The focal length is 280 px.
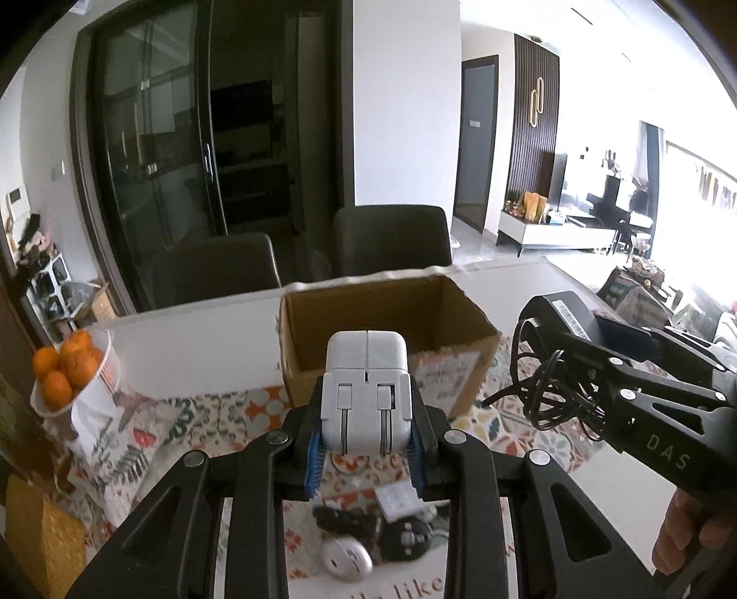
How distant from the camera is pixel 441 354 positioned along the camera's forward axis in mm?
279

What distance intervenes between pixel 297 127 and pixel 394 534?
170.1 centimetres

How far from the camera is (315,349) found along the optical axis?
0.44 m

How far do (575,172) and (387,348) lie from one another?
3755 millimetres

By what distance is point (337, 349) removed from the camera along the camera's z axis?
0.10 meters

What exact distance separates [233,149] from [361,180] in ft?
7.20

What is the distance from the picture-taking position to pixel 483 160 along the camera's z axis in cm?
313.1

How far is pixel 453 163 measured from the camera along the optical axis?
141.0 centimetres

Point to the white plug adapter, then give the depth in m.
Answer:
[366,391], 0.092 m

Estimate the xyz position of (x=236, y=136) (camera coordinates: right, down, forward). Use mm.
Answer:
(-1430, -1960, 2447)

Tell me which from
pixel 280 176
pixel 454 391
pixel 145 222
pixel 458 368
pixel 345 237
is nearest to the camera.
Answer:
pixel 458 368

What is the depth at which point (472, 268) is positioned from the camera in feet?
2.44

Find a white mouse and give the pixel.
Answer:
(347,560)

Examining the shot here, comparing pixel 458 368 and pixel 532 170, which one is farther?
pixel 532 170

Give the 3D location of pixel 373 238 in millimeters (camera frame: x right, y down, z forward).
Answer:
(26, -229, 848)

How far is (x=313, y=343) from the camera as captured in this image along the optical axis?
0.43 meters

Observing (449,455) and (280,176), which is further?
(280,176)

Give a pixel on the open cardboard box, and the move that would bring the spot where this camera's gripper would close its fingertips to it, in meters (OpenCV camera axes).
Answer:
[361,308], offset (-0.006, -0.041, 0.280)

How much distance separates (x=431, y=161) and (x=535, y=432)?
145.4 centimetres

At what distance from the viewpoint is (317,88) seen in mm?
1157
